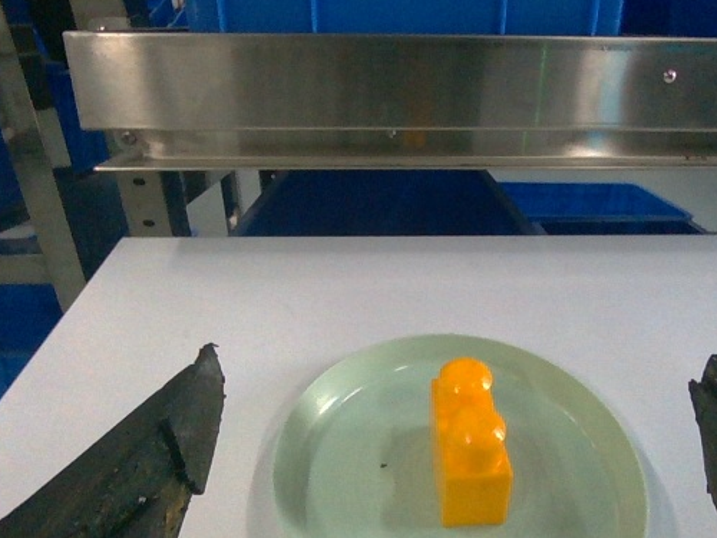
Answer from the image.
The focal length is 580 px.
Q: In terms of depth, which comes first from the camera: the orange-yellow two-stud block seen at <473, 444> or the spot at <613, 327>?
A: orange-yellow two-stud block seen at <473, 444>
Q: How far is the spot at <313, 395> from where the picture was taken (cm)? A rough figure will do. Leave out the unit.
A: 34
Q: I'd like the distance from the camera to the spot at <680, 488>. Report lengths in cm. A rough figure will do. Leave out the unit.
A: 29
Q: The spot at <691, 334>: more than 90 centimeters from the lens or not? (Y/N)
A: N.
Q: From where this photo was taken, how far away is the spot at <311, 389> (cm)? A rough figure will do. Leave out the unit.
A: 34
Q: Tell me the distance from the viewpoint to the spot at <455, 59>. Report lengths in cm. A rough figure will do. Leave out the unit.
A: 41
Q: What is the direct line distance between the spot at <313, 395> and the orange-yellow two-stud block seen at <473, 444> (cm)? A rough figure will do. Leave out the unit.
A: 11
